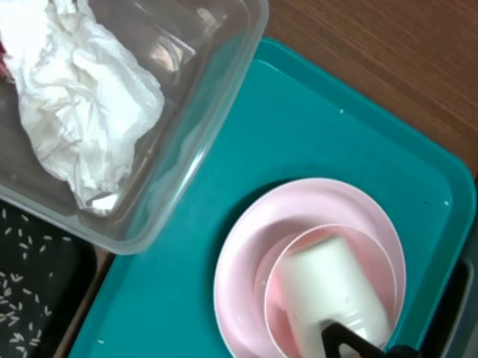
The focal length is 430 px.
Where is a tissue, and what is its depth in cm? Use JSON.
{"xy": [90, 95], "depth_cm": 30.0}
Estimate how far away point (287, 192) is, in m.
0.368
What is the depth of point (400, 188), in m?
0.412
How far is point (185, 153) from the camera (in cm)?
26.0
